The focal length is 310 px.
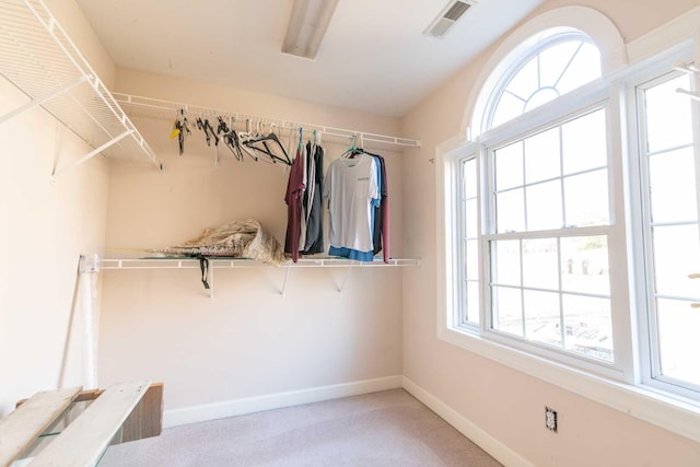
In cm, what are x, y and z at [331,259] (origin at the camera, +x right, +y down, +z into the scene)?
(-15, 22, 256)

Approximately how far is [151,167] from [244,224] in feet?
2.61

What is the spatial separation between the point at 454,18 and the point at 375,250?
1.57 m

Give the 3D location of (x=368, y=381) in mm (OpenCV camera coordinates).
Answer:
(164, 1343, 2834)

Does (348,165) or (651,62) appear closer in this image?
(651,62)

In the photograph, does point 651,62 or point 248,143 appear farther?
point 248,143

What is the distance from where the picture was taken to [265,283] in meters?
2.56

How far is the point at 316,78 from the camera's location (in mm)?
2424

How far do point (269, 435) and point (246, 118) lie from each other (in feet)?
7.45

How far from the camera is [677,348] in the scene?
1.25 m

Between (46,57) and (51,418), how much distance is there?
134 centimetres

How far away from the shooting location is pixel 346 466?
1.84 meters

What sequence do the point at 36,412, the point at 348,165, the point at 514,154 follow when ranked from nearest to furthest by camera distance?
the point at 36,412 → the point at 514,154 → the point at 348,165

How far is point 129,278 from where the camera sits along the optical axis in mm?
2219

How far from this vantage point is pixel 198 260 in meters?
2.16

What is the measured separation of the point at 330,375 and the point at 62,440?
76.9 inches

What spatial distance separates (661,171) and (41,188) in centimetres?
272

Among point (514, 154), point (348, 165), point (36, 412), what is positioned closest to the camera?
point (36, 412)

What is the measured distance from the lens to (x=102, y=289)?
7.07 feet

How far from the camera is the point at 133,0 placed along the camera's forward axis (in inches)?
66.5

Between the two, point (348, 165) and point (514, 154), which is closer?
point (514, 154)

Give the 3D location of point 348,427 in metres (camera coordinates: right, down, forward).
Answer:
(-0.01, 1.40, 2.25)

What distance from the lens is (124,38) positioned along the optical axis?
6.48ft
